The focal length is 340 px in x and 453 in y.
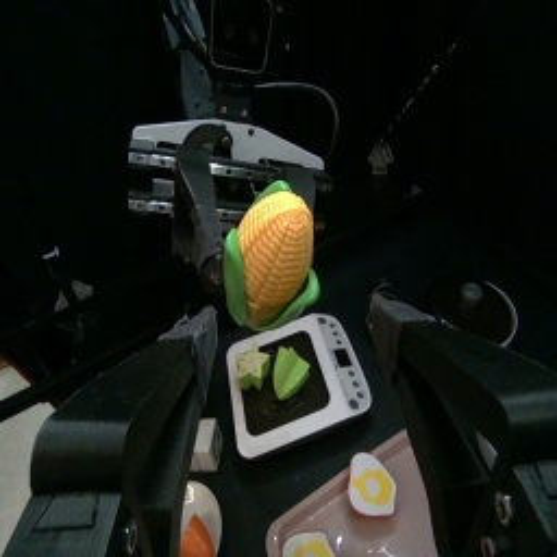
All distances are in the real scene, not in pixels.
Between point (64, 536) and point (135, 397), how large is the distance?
2.4 centimetres

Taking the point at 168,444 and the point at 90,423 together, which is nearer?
the point at 90,423

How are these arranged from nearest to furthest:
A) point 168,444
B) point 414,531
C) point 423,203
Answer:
1. point 168,444
2. point 414,531
3. point 423,203

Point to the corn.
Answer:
(273, 260)

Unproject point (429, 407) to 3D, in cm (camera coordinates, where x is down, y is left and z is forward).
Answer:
(3.2, -5.1, 11.4)

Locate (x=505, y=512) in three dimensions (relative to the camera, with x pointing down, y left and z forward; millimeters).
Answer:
(38, -50, 74)

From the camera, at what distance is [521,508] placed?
0.227 feet

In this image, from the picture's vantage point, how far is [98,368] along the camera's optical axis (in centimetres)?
62.2

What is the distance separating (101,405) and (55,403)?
0.656 meters

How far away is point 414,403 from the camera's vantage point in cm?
11.5

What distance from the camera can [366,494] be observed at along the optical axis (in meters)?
0.395

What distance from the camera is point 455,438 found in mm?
109

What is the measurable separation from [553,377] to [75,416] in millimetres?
110

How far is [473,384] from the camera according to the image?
82 millimetres

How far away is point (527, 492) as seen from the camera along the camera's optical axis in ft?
0.222

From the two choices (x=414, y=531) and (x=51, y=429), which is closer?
(x=51, y=429)

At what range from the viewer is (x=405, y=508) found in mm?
407

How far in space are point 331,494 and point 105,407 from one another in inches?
15.95
